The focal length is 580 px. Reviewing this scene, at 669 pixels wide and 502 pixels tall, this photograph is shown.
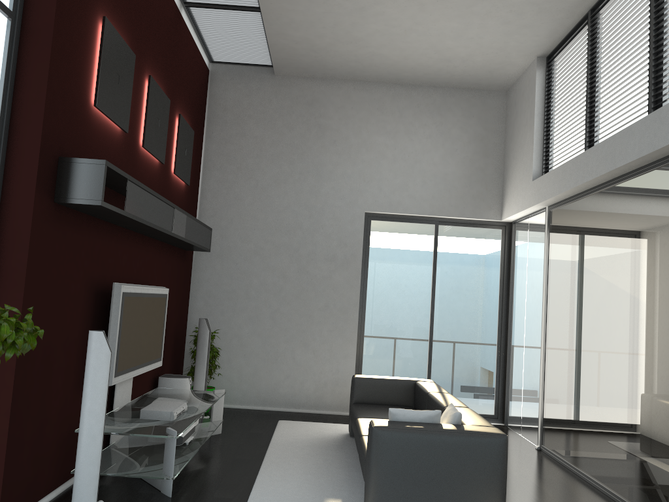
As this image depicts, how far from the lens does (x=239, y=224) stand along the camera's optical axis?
777 centimetres

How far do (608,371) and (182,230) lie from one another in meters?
4.18

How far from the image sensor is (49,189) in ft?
12.1

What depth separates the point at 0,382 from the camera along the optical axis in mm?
3395

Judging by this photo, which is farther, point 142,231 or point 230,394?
point 230,394

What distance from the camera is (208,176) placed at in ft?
25.6

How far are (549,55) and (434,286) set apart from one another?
3.19m

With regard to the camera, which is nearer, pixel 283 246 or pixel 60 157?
pixel 60 157

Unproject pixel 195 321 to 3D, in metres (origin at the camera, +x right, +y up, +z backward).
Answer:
(-1.84, -0.94, -7.65)

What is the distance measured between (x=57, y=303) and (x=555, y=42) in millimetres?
5700

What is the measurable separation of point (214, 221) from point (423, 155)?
2.96 meters

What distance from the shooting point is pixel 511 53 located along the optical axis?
6.83 metres

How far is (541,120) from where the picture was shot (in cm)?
679

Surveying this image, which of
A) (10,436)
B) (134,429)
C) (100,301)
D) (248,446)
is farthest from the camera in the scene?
(248,446)

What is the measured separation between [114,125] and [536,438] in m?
5.43

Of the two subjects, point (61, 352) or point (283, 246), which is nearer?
point (61, 352)

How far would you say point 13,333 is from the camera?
74.4 inches

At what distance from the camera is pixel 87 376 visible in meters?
3.78

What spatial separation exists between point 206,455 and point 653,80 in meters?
4.89

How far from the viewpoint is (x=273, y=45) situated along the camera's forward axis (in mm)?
7023

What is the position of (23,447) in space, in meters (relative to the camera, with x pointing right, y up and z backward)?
(-1.91, -1.21, -3.56)

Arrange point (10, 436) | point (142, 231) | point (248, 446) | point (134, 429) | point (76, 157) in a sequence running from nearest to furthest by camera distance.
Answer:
point (10, 436), point (76, 157), point (134, 429), point (142, 231), point (248, 446)

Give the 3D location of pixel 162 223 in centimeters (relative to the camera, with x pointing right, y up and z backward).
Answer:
(-154, 24, -517)
